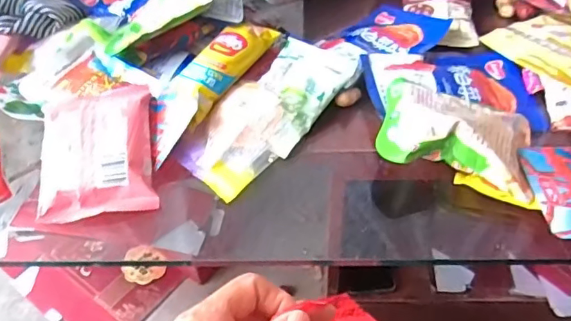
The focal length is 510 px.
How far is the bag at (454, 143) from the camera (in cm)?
46.6
